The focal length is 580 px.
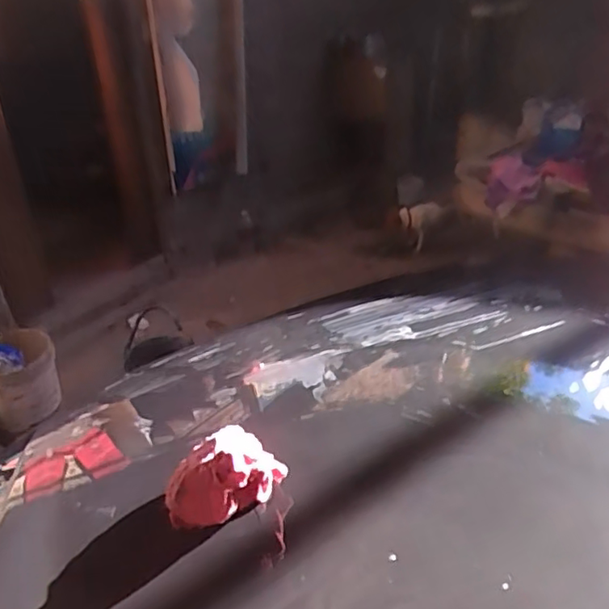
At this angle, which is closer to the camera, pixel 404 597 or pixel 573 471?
pixel 404 597

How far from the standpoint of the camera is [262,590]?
502mm

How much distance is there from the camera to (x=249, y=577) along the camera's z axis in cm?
52.4

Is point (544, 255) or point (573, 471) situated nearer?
point (573, 471)

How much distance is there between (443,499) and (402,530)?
56mm

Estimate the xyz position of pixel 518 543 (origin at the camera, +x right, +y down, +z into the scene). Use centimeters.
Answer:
(18.8, 21.0, 51.1)

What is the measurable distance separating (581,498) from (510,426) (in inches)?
4.44

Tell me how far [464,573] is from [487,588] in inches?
0.82

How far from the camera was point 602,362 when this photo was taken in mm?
760

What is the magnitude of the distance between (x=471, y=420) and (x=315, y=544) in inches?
9.26

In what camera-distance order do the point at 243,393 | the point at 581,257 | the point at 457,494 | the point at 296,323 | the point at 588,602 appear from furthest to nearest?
the point at 581,257
the point at 243,393
the point at 296,323
the point at 457,494
the point at 588,602

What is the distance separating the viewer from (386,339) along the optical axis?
86.2 cm

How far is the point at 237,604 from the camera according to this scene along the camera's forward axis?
0.495 meters

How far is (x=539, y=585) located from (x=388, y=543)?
12.7 centimetres

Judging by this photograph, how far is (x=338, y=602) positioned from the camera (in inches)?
18.75

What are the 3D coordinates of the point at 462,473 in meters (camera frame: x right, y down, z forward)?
(0.160, 0.171, 0.586)

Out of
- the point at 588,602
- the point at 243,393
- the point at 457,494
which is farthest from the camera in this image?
the point at 243,393

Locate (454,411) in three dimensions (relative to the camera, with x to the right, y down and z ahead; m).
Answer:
(0.174, 0.124, 0.674)

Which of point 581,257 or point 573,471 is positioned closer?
point 573,471

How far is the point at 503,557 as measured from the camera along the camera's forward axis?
497mm

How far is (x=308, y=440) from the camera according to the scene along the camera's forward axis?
4.443 ft

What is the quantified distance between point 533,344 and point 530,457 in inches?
10.26

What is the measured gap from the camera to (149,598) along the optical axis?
0.513 metres
